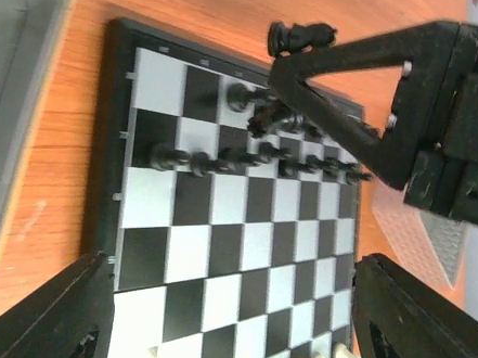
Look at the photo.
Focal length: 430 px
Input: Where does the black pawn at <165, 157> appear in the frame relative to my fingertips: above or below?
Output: Above.
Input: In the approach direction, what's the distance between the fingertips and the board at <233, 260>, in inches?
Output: Roughly 5.7 inches.
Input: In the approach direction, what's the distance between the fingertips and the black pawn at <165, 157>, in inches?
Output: Roughly 5.0 inches.
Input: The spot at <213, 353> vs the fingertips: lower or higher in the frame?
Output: Lower.
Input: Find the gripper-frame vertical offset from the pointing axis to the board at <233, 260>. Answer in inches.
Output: Down: 4.9 inches.
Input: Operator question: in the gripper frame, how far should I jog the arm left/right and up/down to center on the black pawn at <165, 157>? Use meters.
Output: Left: 0.037 meters; down: 0.039 meters.
